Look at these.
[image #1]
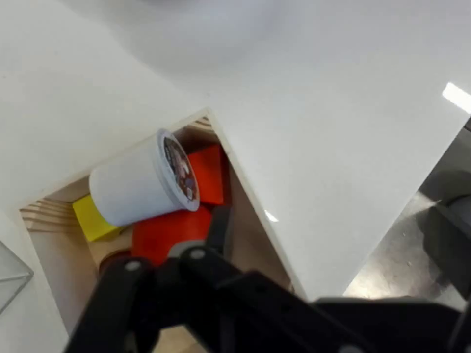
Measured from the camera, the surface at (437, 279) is 15.8 inches away.
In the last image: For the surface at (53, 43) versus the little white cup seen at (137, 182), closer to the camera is the little white cup seen at (137, 182).
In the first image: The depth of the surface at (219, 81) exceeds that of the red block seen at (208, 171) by 2.2 inches.
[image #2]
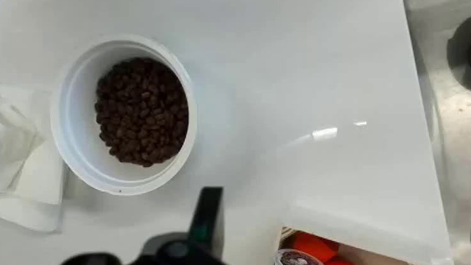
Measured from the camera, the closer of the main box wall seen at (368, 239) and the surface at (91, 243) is the main box wall seen at (368, 239).
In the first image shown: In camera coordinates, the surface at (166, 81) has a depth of 11.5 inches.
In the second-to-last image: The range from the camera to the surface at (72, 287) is 9.0 inches.
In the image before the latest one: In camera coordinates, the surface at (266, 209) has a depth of 10.5 inches.
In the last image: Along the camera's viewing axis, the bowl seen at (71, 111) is 18.7 inches out.
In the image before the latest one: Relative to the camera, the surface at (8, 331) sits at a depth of 10.8 inches.
